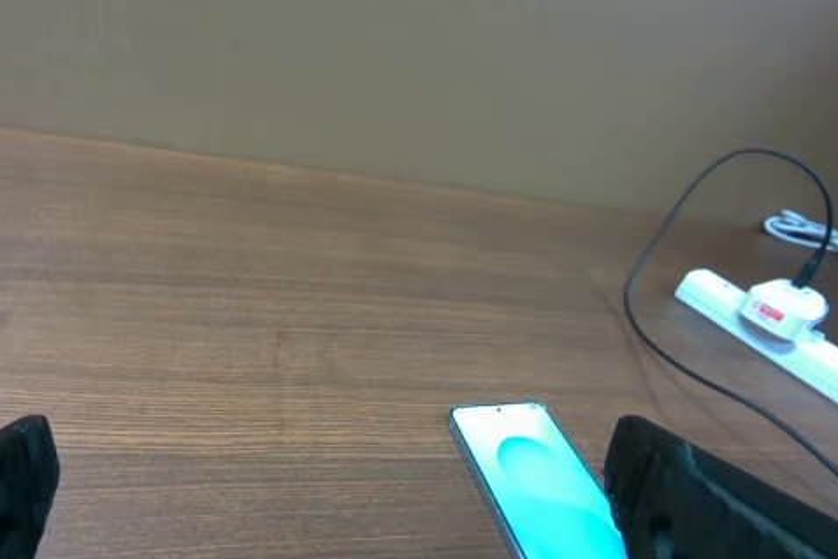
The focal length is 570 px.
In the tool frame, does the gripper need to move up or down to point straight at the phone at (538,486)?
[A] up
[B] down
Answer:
[B] down
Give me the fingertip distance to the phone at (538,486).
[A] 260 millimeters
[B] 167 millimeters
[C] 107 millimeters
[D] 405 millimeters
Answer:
[A] 260 millimeters
